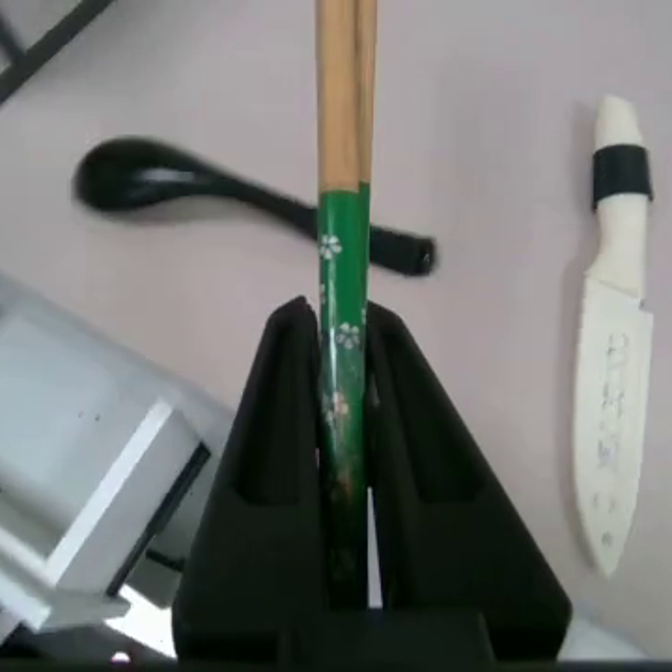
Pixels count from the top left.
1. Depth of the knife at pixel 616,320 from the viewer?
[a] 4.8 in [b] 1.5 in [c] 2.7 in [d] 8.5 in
[d] 8.5 in
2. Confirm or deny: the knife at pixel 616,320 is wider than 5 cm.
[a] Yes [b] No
[b] No
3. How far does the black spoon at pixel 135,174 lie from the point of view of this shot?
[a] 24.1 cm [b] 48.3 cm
[a] 24.1 cm
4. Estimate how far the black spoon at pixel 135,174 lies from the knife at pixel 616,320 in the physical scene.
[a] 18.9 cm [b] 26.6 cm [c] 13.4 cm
[a] 18.9 cm
